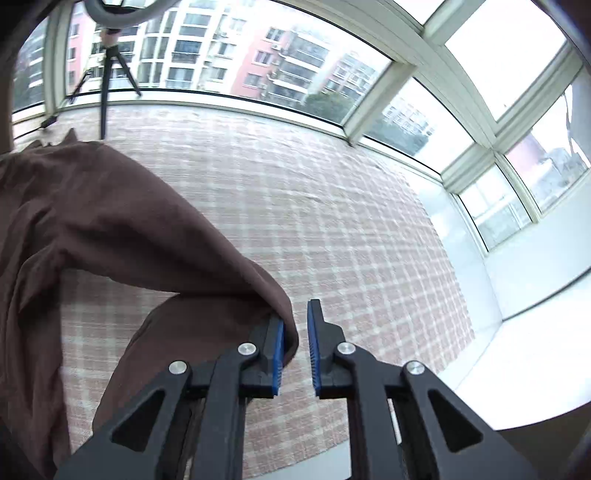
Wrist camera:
The depth gap between the spot at (432, 281) and the farther spot at (349, 167) is seven centimetres.
The distance from the spot at (219, 250) to the spot at (349, 167) is forty-six centimetres.
From the look of it, the spot at (224, 147) is thirty-seven centimetres from the camera.
Of the pair the spot at (160, 153) and the spot at (219, 250), the one farther out is the spot at (160, 153).
The camera sees the spot at (366, 305) at a depth of thirty-three centimetres.
The depth of the spot at (435, 360) is thirty-three centimetres.
